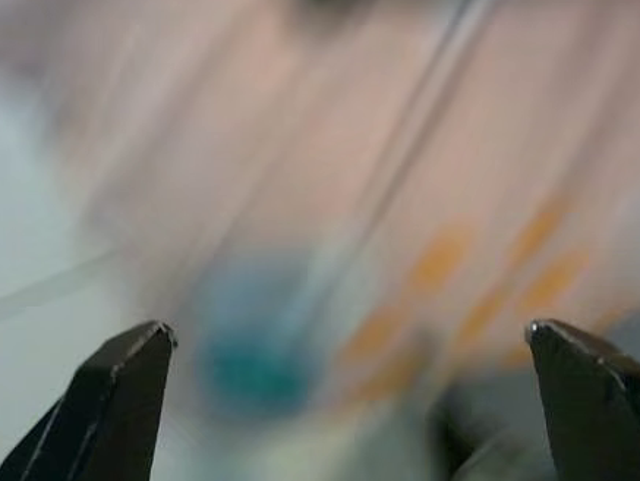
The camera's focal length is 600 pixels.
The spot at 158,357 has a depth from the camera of 0.105 m.
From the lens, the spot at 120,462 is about 0.082 m away.
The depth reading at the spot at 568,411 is 0.098 m.
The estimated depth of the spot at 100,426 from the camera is 0.076 m.
